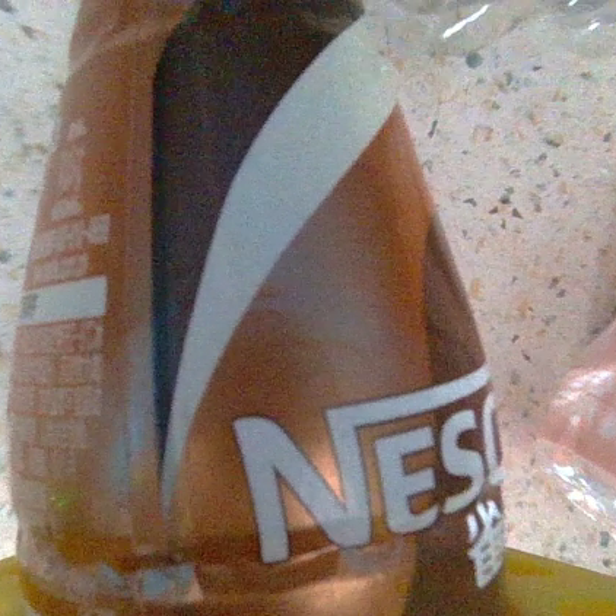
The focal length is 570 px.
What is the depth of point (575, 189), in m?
0.119
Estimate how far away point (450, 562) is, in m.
0.059
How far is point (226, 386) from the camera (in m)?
0.053
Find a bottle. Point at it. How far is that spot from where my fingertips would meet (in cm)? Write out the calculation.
Where the fingertips would meet: pixel (274, 568), depth ≈ 9.3 cm
Bottle: pixel (256, 451), depth ≈ 5.3 cm
Ahead = object depth - fingertip depth = 5.3 - 9.3 = -4.0 cm
Right of the fingertips ≈ -0.2 cm
Down from the fingertips ≈ -2.6 cm
Distance = √(ahead² + right² + down²) = √((-4.0)² + (-0.2)² + (-2.6)²) = 4.8 cm
